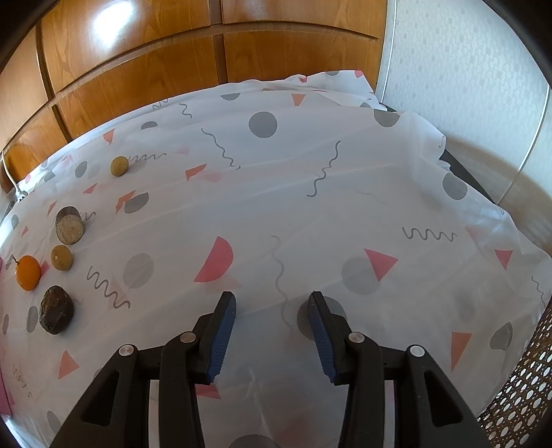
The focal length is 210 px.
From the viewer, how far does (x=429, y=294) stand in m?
0.121

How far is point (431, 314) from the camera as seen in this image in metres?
0.112

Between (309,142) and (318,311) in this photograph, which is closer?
(318,311)

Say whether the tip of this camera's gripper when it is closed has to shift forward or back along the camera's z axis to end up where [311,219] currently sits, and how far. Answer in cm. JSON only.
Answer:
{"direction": "forward", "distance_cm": 3.4}

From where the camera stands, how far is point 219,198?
17.9 cm

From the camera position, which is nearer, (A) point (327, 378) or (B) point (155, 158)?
(A) point (327, 378)

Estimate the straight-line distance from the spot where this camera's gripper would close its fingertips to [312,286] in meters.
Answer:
0.026

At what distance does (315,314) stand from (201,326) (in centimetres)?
5.5

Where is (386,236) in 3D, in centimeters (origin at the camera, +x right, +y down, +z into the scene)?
(9.2, -0.4, 15.3)

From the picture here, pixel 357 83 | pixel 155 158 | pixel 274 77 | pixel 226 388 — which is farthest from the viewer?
pixel 274 77

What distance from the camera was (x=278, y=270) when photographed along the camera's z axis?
5.44 inches

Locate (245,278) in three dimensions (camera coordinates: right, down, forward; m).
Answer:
(-0.016, 0.024, 0.135)

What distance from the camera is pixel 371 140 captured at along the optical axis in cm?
18.9

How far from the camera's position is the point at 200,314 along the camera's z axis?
0.120 metres

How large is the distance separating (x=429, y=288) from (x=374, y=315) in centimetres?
5.6

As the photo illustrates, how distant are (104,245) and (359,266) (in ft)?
0.717

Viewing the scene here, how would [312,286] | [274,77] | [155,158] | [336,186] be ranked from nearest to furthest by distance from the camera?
[312,286]
[336,186]
[155,158]
[274,77]

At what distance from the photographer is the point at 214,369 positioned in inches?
2.62

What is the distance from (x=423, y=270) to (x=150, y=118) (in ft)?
1.290

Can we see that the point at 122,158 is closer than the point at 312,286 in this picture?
No

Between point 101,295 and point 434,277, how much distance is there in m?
0.263

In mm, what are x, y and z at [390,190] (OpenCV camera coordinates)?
(118, -50, 182)

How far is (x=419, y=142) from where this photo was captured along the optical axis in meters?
0.169

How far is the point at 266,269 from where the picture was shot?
139 mm

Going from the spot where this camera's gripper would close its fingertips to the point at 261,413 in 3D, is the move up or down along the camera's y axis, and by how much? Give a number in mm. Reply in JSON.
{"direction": "down", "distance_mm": 55}

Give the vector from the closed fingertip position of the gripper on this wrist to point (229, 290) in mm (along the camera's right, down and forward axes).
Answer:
(-28, -5, 0)

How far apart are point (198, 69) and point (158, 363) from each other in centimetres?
45.8
